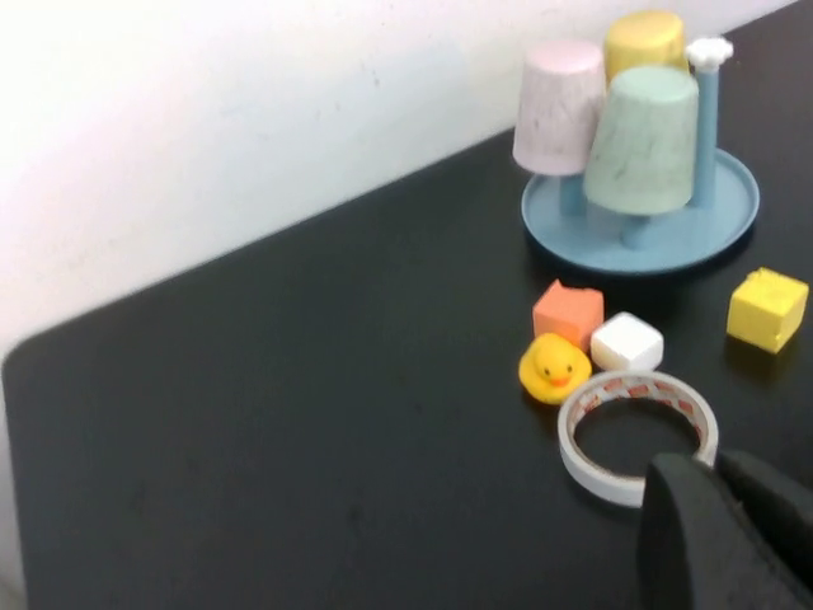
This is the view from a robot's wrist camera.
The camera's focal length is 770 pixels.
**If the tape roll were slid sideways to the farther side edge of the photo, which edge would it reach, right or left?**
Left

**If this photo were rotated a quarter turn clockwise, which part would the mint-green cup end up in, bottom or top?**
Bottom

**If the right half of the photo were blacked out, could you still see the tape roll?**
No

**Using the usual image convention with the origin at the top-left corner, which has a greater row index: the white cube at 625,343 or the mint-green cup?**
The white cube

